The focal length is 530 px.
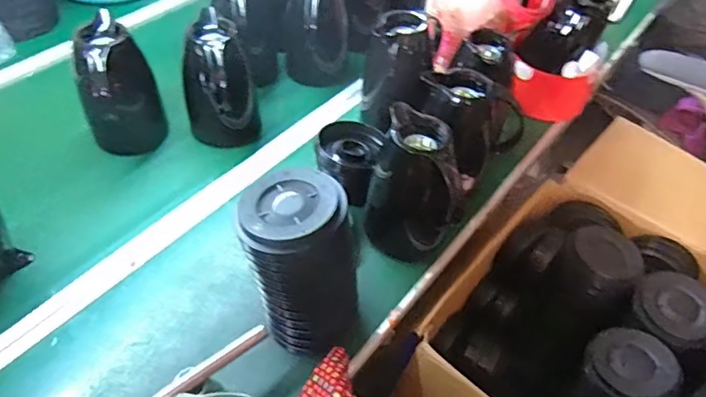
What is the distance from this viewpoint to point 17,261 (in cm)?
74.5

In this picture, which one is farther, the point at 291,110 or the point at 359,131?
the point at 291,110

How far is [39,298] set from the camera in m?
0.710

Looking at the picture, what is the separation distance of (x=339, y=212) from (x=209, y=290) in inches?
11.32

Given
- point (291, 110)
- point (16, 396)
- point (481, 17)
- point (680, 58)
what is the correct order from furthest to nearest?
point (680, 58), point (291, 110), point (481, 17), point (16, 396)

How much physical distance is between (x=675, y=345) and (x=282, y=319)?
0.582 m

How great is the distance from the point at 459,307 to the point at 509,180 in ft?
0.788

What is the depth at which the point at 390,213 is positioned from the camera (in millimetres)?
765

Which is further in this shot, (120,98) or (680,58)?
(680,58)

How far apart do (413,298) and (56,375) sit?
47.2 centimetres

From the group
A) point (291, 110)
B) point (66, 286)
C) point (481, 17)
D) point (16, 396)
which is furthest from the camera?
point (291, 110)

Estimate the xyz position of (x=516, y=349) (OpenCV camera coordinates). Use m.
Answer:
(0.272, 0.251, 0.874)

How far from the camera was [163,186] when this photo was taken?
0.880m

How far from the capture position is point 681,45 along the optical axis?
140.8 cm

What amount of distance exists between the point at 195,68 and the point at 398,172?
405 mm

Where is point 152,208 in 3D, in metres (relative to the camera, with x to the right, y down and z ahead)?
(-0.324, 0.016, 0.848)

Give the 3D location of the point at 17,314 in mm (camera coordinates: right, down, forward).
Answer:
(-442, 152, 694)

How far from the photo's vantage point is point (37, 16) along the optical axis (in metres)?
1.141

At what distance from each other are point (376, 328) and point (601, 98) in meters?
1.116

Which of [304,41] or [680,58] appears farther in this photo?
[680,58]

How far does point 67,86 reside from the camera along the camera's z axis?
0.973 m

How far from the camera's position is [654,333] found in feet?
2.622

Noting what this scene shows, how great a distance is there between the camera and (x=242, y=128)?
3.058 ft
